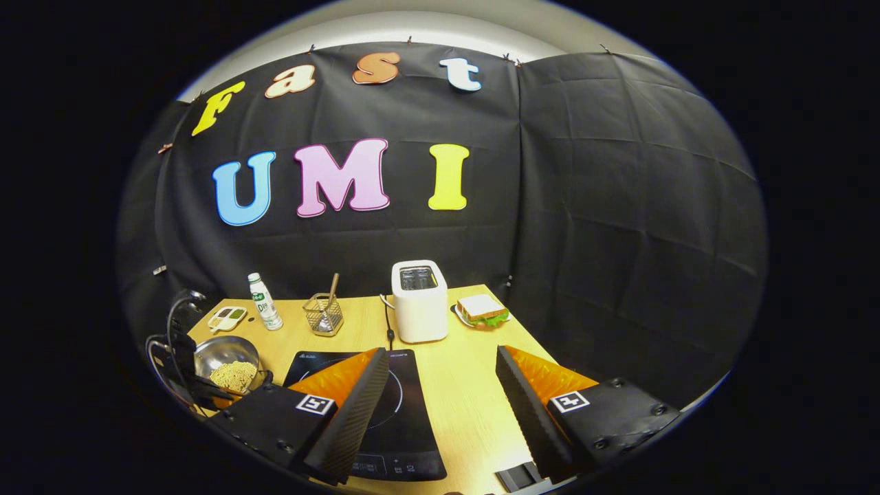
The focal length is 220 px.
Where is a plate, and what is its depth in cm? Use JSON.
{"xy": [454, 308], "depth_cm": 66.7}
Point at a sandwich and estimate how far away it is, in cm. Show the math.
Position in the image: (484, 313)
Edges: (459, 312), (507, 309)
Span in the image = sqrt((507 - 459)^2 + (312 - 309)^2) = 48 px
Actual span: about 12.9 cm
Depth = focal length * actual span / span in the image = 220 * 12.9 / 48 = 59.1 cm
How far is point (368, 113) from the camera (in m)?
0.699
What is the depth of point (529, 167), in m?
0.927
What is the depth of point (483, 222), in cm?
98.2
